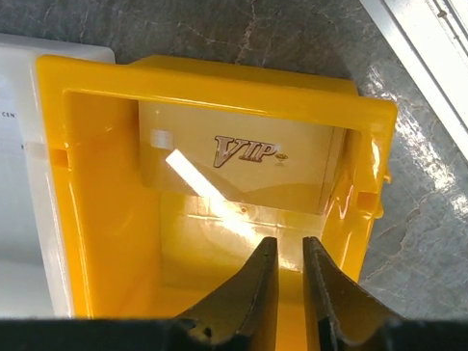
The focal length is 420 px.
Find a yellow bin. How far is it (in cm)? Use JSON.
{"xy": [168, 218], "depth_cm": 24.8}
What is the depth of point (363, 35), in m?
0.195
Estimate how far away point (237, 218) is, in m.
0.244
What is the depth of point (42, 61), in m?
0.133
